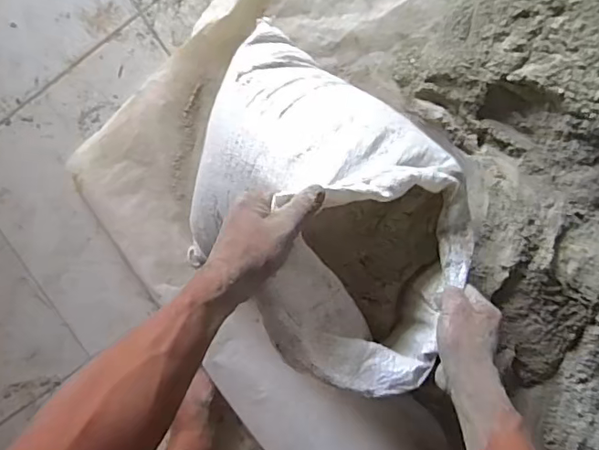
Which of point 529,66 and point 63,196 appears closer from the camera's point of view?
point 529,66

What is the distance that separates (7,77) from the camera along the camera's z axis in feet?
2.788

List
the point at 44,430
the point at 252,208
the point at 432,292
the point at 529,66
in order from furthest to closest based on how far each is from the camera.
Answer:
the point at 529,66, the point at 432,292, the point at 252,208, the point at 44,430

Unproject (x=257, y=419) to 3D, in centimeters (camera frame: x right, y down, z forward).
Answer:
(-6.1, 28.5, 78.9)

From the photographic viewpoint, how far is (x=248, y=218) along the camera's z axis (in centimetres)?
48.3

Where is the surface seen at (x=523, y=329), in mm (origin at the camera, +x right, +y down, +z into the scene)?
(335, 156, 803)

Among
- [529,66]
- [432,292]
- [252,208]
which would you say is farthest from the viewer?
[529,66]

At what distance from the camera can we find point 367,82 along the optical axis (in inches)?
31.97

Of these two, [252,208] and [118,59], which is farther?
[118,59]

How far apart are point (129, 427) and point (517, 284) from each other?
0.610m

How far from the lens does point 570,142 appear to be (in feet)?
2.529

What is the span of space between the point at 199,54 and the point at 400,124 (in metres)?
0.328

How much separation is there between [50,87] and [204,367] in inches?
19.64

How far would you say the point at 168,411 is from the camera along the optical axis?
0.389 meters

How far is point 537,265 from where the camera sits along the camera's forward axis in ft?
2.522

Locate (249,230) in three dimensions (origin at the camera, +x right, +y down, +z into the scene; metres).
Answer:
(-0.044, 0.004, 0.476)

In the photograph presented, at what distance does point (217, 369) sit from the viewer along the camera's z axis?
0.797 metres

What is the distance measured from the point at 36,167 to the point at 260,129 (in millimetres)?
399

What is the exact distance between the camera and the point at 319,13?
2.644ft

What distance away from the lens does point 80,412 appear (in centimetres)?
33.0

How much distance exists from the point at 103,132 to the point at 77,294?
0.266 meters

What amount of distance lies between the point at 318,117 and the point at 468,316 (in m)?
0.318

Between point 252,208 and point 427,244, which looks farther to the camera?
point 427,244
